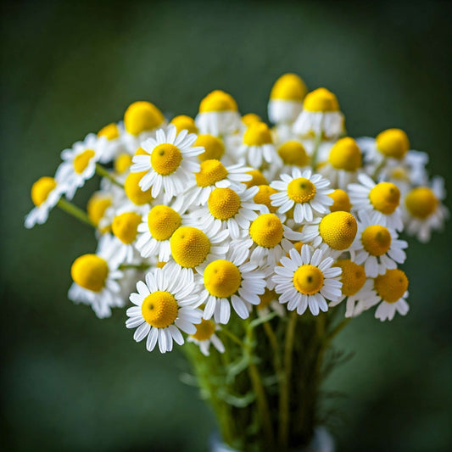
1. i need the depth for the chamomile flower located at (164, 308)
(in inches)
Depth: 8.1 inches.
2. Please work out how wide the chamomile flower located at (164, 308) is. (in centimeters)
2.4 centimeters, roughly.
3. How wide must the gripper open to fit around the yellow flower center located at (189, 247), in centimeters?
About 1.1 centimeters, judging by the image.
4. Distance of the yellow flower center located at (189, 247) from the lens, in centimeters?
Depth: 20.6 centimeters.
